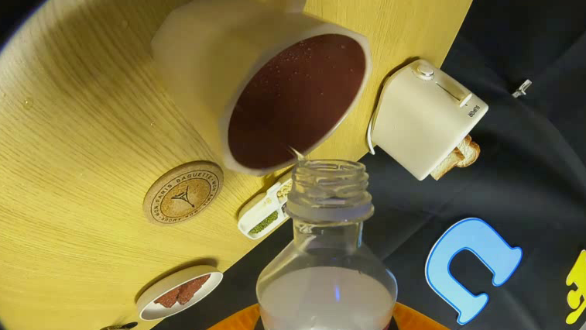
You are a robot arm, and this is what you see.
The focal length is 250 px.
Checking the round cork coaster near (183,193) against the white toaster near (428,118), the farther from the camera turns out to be the white toaster.
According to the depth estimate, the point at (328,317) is 7 cm from the camera.
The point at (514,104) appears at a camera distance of 72 cm.
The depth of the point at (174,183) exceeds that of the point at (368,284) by 15 cm.
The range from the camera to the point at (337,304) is 7 cm.
